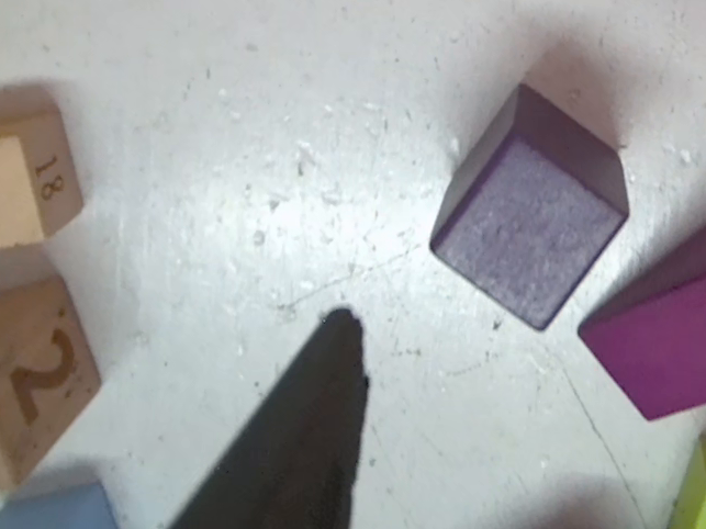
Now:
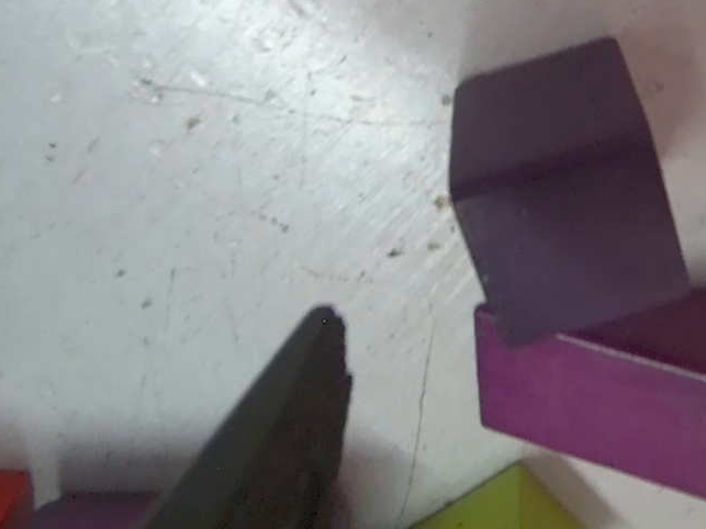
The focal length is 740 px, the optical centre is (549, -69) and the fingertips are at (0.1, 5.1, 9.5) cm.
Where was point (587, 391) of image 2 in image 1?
[676, 339]
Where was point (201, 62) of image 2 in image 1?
[301, 273]
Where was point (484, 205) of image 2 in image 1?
[452, 244]
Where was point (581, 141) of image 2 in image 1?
[483, 165]
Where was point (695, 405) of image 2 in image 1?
out of view
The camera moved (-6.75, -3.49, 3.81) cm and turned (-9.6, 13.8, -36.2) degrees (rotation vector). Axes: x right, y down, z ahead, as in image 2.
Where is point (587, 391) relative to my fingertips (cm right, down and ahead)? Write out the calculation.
Same point in image 1: (676, 339)
Lens distortion: small
With the camera's turn undone = (676, 339) rotated by (9.6, -13.8, 36.2) degrees = (289, 148)
Disparity in x = 289 − 587 = -298 px
Pixels from centre = 289 − 549 = -260 px
Depth = (focal length × move right − pixels from centre × move ahead) ÷ disparity = (740 × (-6.75) − (-260) × 3.81) ÷ (-298) = (-4995 − (-990.6)) ÷ (-298) = -4004.4 ÷ (-298) = 13.4 cm
Right of the camera ≈ 0.7 cm
Down from the camera ≈ 7.7 cm
Offset = (right, down, depth) − fingertips = (0.7, 7.7, 13.4) − (0.1, 5.1, 9.5) = (0.6, 2.6, 3.9) cm
Between the fingers? no
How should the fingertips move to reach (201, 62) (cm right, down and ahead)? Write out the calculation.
Same point in image 1: (301, 273)
Lens distortion: small
With the camera's turn undone = (301, 273) rotated by (9.6, -13.8, 36.2) degrees = (-32, -109)
Disparity in x = -32 − 201 = -233 px
Pixels from centre = -32 − 549 = -581 px
Depth = (focal length × move right − pixels from centre × move ahead) ÷ disparity = (740 × (-6.75) − (-581) × 3.81) ÷ (-233) = (-4995 − (-2213.61)) ÷ (-233) = -2781.39 ÷ (-233) = 11.9 cm
Right of the camera = (x − centre x) × depth ÷ focal length = (201 − 549) × 11.9 ÷ 740 = -5.6 cm
Down from the camera = (y − centre y) × depth ÷ focal length = (62 − (-69)) × 11.9 ÷ 740 = 2.1 cm
Offset = (right, down, depth) − fingertips = (-5.6, 2.1, 11.9) − (0.1, 5.1, 9.5) = (-5.7, -3.0, 2.4) cm
Between the fingers? no
